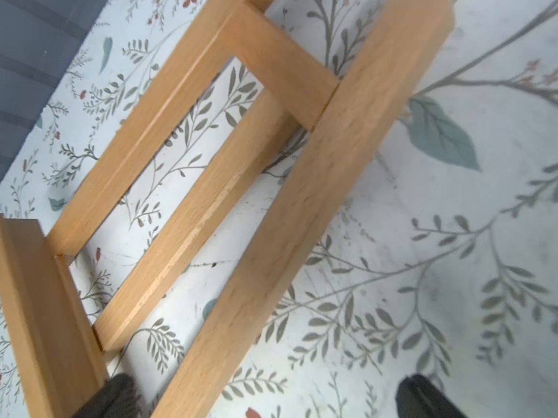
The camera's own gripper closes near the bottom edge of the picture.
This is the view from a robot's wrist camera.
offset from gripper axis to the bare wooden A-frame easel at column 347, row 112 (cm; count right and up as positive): +2.3, +6.5
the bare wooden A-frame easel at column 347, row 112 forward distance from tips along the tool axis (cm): 4.4
